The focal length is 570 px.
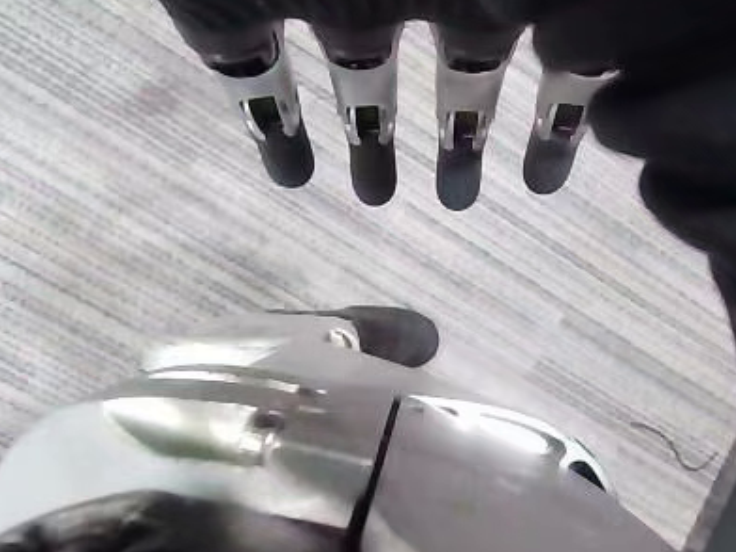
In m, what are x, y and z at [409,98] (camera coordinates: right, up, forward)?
(0.045, 0.180, 0.606)

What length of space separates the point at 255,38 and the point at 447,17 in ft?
0.12

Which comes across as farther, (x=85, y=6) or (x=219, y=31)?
(x=85, y=6)

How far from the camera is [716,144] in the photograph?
0.188ft

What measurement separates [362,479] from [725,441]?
63.6cm

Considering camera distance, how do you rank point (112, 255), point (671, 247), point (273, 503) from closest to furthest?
point (273, 503)
point (112, 255)
point (671, 247)

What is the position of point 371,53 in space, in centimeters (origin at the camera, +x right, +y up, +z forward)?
(0.2, 4.8, 13.1)

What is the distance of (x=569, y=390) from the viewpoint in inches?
22.97

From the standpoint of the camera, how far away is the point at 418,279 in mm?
588

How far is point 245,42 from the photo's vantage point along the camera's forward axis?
0.383ft

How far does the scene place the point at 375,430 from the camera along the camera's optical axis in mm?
142

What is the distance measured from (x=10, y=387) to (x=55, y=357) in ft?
0.14

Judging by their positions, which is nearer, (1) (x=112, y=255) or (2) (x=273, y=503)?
(2) (x=273, y=503)

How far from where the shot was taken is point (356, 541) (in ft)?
0.32

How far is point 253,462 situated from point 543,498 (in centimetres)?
6.5

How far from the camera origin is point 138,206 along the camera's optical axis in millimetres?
569

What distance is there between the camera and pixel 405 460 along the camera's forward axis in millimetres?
127

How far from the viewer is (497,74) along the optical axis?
141mm

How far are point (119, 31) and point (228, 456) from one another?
0.56m

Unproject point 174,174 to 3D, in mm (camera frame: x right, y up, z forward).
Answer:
(-178, 93, 574)

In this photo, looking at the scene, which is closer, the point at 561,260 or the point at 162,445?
the point at 162,445

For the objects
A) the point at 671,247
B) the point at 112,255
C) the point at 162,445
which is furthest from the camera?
the point at 671,247

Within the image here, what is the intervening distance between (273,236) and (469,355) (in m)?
0.23
